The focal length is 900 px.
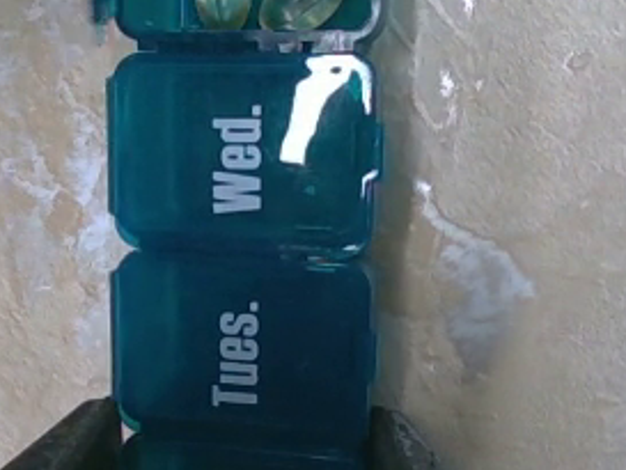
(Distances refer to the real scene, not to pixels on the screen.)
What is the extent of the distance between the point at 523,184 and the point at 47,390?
3.65 inches

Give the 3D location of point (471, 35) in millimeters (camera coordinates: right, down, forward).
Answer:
(25, -31, 141)

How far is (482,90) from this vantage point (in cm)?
14.2

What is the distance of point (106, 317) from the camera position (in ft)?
0.522

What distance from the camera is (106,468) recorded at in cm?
12.9

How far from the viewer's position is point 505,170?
5.61 inches

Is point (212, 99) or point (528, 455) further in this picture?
point (528, 455)

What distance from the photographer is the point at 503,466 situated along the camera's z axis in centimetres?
14.8

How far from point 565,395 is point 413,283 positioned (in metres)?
0.030

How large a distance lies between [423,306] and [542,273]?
2.0cm

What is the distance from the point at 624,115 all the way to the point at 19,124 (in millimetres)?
102

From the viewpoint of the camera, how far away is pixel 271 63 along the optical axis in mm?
124

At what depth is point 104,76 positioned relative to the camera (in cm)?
15.4

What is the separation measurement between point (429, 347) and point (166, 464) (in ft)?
0.154

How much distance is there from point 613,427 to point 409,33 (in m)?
0.071

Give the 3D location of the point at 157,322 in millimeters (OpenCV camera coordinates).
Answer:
(-23, 13, 131)

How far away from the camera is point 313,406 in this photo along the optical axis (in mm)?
129

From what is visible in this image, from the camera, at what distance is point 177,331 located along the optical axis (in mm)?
131

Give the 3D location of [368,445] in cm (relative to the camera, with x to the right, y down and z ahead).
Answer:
(0.8, 3.2, 13.3)

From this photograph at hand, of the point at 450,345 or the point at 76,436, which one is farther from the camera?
the point at 450,345
